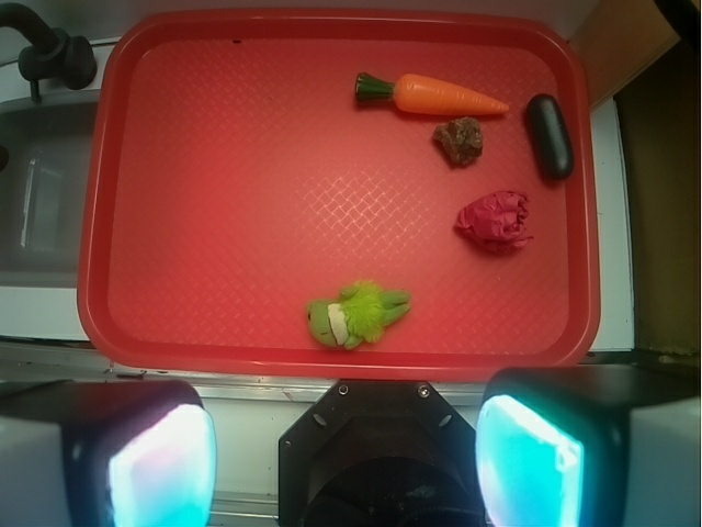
The brown rock at pixel [459, 142] — depth? No need to be exact.
Approximately 0.27 metres.
Which one is farther, camera-wise: the red paper at pixel [495, 220] or the orange-red tray at pixel [242, 186]?
The orange-red tray.
How far from the camera would you say the toy carrot at pixel [433, 94] is? No need to be exact.
Approximately 0.29 metres.
What's the depth of the green plush toy at pixel [357, 313] in this frame? No need to be exact.
Approximately 0.26 metres.
camera to point [218, 54] distance pls
No need to be exact.
Approximately 0.31 metres.
